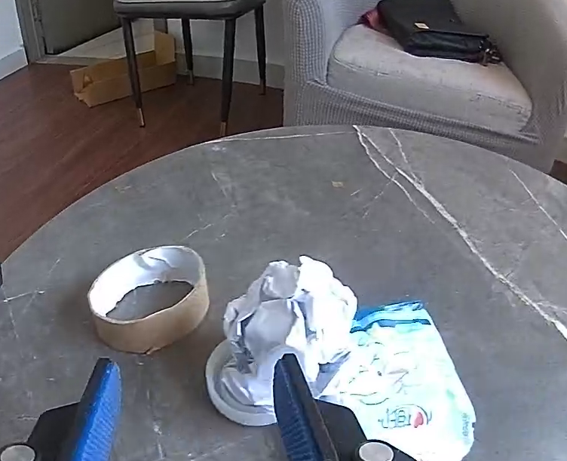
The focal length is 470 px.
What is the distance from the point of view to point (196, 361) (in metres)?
0.189

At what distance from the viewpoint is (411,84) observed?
0.948 meters

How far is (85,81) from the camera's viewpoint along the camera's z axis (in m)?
1.648

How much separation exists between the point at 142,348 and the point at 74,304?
48 millimetres

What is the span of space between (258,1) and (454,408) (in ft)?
4.500

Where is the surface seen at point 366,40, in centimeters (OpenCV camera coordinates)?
(22.8, -48.0, 110.5)

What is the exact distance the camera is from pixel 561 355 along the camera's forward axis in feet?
0.663

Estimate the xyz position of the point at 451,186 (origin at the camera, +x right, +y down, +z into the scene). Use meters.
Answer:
(0.119, -0.031, 0.311)

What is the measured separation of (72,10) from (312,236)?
2.481 metres

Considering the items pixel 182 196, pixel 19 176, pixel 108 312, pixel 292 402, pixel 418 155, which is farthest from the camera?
pixel 19 176

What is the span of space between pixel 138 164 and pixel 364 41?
711mm

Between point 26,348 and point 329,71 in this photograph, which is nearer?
point 26,348

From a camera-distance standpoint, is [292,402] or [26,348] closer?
[292,402]

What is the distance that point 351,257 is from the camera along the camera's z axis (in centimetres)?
24.7

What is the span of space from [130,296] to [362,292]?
0.374 ft

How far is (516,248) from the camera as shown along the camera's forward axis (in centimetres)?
26.4

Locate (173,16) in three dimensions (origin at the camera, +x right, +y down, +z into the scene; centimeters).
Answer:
(-28.7, -60.8, 118.2)

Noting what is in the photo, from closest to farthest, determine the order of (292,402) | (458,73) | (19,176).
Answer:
(292,402) < (458,73) < (19,176)

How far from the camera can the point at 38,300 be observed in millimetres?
205

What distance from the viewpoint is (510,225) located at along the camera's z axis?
0.282 meters

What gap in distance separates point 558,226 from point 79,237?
31.4 centimetres

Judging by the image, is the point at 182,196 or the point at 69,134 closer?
the point at 182,196

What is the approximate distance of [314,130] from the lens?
1.171 feet
